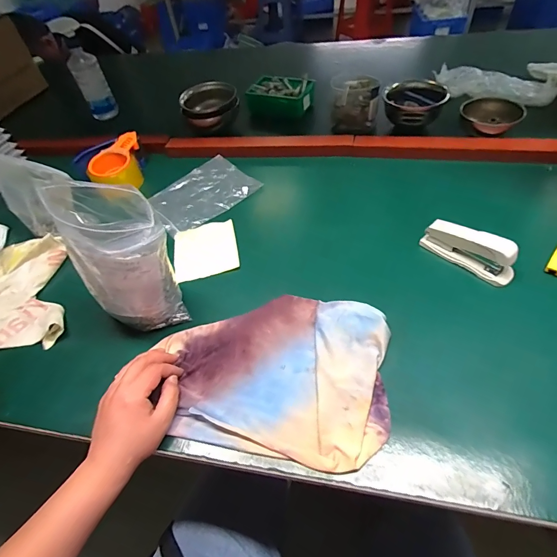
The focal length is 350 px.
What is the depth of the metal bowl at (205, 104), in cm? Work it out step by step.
Edges: (178, 103), (239, 103)
Physical size: about 13.8 cm
Apparent size = 239 - 178 = 61 px
Depth = focal length * physical size / apparent size = 350 * 13.8 / 61 = 79.2 cm
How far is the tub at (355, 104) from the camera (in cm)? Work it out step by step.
Edges: (355, 74), (355, 134)
Physical size: about 12.7 cm
Apparent size = 134 - 74 = 60 px
Depth = focal length * physical size / apparent size = 350 * 12.7 / 60 = 74.1 cm
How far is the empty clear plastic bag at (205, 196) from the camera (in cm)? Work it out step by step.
Edges: (167, 232), (252, 177)
Physical size: about 19.4 cm
Apparent size = sqrt((252 - 167)^2 + (232 - 177)^2) = 101 px
Depth = focal length * physical size / apparent size = 350 * 19.4 / 101 = 67.2 cm
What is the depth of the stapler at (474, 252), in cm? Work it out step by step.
Edges: (426, 228), (514, 275)
Physical size: about 13.8 cm
Apparent size = sqrt((514 - 426)^2 + (275 - 228)^2) = 100 px
Depth = focal length * physical size / apparent size = 350 * 13.8 / 100 = 48.3 cm
